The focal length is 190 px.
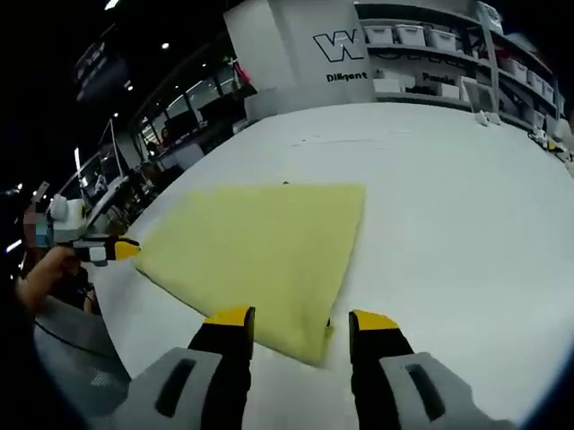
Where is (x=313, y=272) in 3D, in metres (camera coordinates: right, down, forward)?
(0.014, 0.043, 0.165)

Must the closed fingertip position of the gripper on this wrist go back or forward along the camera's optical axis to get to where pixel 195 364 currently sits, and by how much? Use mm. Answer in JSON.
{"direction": "back", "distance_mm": 80}

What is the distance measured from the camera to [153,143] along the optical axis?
3.57 metres

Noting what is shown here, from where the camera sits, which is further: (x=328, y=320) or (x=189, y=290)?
(x=189, y=290)

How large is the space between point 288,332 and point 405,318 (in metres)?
0.09

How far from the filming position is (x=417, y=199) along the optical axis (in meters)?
0.20

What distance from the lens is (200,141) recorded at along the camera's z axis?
71.03 inches

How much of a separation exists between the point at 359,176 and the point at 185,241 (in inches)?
11.32

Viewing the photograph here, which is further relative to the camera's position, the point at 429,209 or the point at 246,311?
the point at 429,209

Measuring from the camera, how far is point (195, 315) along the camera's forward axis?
0.530ft

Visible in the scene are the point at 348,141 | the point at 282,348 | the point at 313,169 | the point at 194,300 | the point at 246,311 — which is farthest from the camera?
the point at 348,141

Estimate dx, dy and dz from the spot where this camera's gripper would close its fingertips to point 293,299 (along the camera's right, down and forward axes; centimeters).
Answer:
(-1.4, 0.7, 2.1)

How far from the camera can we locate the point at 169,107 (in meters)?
3.22

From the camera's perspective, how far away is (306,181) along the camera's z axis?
11.66 inches

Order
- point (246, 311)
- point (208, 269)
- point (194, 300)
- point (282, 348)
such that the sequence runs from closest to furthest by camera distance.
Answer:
point (246, 311)
point (282, 348)
point (194, 300)
point (208, 269)

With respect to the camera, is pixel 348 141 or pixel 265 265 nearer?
pixel 265 265

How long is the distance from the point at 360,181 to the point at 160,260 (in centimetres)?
33.2

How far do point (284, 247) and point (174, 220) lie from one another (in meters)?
0.27

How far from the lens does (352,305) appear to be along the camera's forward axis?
137mm

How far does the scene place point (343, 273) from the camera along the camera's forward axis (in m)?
0.16

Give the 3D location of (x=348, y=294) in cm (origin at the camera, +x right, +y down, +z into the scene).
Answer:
(4.2, 5.8, 14.5)

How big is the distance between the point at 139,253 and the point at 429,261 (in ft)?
1.49

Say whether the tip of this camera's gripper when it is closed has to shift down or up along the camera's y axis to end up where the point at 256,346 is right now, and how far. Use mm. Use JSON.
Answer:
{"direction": "down", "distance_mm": 45}

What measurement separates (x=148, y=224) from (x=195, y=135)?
2.25 m

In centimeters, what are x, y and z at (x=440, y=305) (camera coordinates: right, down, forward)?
(11.5, 6.6, 10.9)

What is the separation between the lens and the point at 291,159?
15.14 inches

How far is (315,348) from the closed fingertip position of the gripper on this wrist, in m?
0.04
